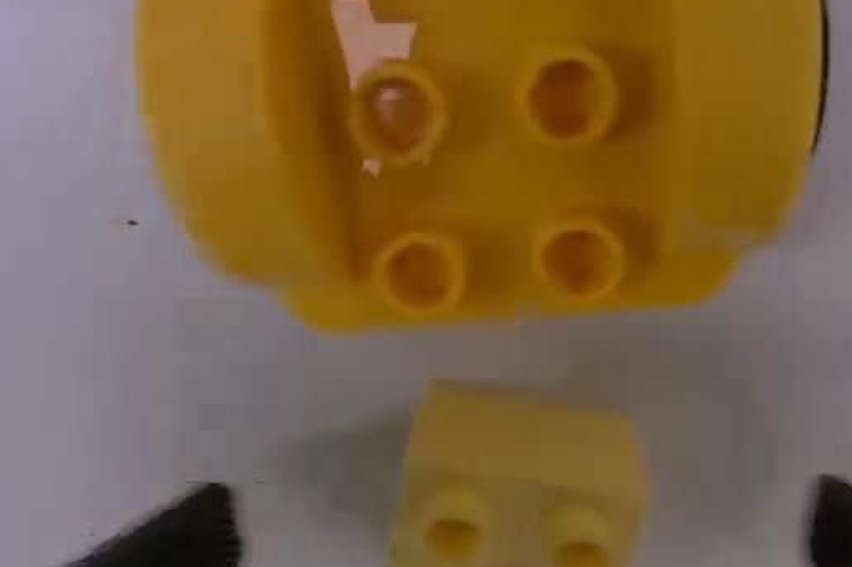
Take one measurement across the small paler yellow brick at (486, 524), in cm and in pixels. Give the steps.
Physical span ≈ 3.1 cm
Edges: (398, 508), (634, 552)
Span in the image = √((634 − 398)² + (552 − 508)²) = 240 px
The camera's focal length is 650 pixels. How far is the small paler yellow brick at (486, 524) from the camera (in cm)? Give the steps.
Depth = focal length × physical span / span in the image = 650 × 3.1 / 240 = 8.4 cm
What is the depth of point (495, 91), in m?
0.059
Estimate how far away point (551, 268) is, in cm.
6.4
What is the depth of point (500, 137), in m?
0.060
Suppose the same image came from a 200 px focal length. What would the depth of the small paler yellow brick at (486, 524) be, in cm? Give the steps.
Depth = focal length × physical span / span in the image = 200 × 3.1 / 240 = 2.6 cm
